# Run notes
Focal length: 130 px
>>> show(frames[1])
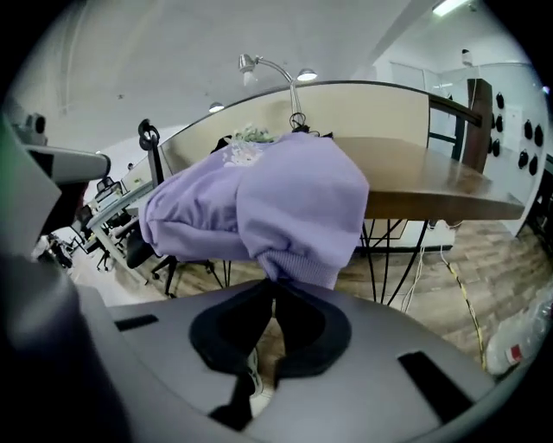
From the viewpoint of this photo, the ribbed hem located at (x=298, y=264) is 10.5 cm away.
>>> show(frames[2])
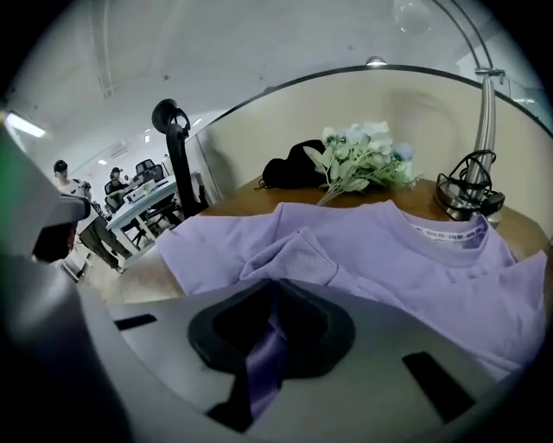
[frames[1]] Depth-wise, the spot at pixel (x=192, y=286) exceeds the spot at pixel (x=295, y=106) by 44.3 cm.
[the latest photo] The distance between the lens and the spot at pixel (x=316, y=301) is 6.9 cm.
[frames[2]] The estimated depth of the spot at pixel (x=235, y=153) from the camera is 57.0 cm.
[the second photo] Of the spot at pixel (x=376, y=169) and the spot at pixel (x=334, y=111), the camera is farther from the spot at pixel (x=334, y=111).
